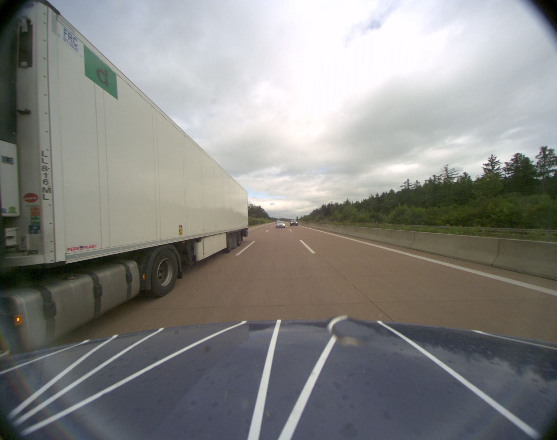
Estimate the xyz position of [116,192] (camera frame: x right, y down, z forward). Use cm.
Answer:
(-248, -45, 298)

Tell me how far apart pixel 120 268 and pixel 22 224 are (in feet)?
5.65

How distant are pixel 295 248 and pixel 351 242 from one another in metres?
4.20

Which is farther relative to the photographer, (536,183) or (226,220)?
(536,183)

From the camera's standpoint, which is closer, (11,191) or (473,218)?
(11,191)

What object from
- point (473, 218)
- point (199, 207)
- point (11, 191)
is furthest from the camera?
point (473, 218)

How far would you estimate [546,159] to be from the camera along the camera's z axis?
201 ft

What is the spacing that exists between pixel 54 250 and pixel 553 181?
110217mm

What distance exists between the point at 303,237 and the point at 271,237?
340 centimetres

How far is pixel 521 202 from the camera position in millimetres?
37318

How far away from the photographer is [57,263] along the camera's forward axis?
2236 millimetres

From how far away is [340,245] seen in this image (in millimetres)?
11618

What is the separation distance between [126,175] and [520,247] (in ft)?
30.0

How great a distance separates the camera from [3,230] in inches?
70.5

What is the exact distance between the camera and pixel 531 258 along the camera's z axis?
4.85 meters

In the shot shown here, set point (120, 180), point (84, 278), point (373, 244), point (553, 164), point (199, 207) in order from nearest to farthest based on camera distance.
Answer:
point (120, 180) → point (84, 278) → point (199, 207) → point (373, 244) → point (553, 164)

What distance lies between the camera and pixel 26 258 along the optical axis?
76.9 inches

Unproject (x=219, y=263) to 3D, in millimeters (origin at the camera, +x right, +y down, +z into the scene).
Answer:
(-2388, 1669, 7833)

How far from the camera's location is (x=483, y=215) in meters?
40.1

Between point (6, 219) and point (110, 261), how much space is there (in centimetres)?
123

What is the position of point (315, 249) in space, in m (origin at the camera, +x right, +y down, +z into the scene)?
(1.94, 1.47, 10.65)

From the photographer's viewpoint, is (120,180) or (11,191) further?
(120,180)

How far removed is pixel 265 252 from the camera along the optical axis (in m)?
10.2
